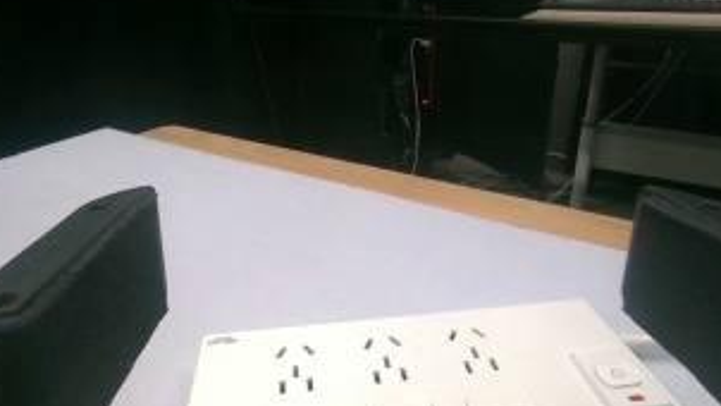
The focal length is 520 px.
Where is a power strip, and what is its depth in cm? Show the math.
Pixel: (514, 383)
Edges: (194, 380), (655, 380)
Span in pixels = 655 − 194 = 461 px
Actual span ≈ 21.4 cm
Distance = focal length × actual span / span in pixels = 520 × 21.4 / 461 = 24.1 cm
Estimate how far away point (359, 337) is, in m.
0.271
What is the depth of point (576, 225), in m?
0.460
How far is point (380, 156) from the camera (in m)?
2.029
